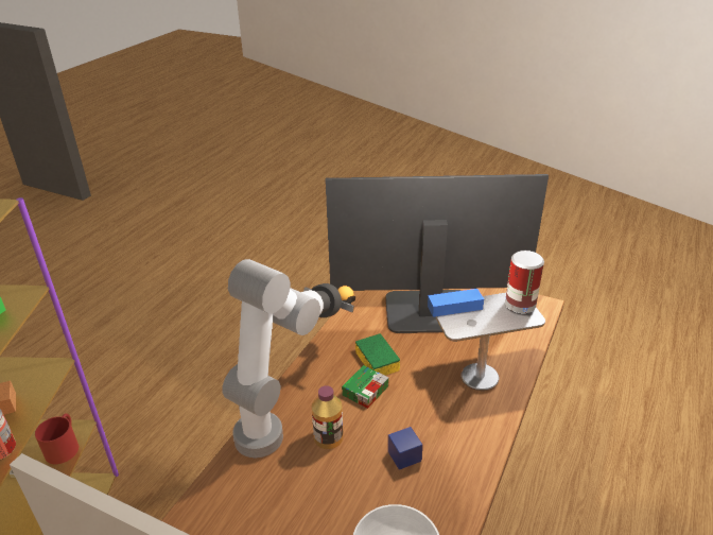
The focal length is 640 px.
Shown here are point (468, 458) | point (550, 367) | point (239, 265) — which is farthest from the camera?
point (550, 367)

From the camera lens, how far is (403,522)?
114.0 cm

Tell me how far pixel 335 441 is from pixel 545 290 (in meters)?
1.80

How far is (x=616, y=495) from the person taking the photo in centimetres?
196.2

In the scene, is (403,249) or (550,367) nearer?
(403,249)

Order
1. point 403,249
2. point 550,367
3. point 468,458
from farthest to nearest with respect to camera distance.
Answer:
point 550,367 → point 403,249 → point 468,458

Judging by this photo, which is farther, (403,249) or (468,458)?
(403,249)

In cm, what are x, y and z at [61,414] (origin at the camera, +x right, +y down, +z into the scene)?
(-104.8, 52.1, 227.7)

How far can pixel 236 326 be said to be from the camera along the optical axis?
2.67 meters

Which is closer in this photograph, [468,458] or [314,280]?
[468,458]

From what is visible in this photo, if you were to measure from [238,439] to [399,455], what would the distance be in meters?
0.32

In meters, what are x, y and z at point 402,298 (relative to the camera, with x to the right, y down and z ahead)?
(0.123, 0.083, 1.699)

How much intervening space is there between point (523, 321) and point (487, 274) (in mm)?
279

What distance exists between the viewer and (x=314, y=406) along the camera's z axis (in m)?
1.26

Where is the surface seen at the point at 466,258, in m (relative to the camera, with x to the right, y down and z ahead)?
(0.270, -0.022, 1.568)

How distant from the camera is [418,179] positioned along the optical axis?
1447 millimetres

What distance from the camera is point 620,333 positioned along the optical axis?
8.496 ft

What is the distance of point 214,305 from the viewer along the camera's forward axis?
279.0 cm

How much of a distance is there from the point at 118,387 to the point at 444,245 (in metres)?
1.48

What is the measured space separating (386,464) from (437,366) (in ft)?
1.01

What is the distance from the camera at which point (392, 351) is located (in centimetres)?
148.7

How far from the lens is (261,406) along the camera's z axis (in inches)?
47.83

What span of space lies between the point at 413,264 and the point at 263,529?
0.71 m
